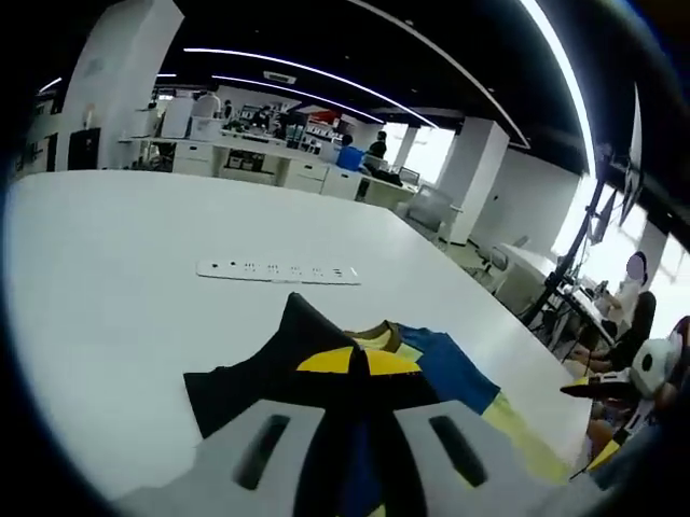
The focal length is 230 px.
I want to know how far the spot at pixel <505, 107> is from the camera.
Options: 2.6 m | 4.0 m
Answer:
2.6 m
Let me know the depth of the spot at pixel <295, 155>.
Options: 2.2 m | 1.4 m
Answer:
2.2 m
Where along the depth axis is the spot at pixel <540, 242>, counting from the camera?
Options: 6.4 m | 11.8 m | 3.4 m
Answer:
3.4 m
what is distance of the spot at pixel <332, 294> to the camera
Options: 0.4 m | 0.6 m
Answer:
0.4 m
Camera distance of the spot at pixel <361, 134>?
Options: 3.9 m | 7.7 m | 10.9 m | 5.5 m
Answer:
5.5 m
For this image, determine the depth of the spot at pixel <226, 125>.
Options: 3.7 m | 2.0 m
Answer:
3.7 m
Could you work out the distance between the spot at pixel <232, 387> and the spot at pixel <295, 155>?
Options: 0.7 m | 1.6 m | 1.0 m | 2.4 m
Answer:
2.4 m
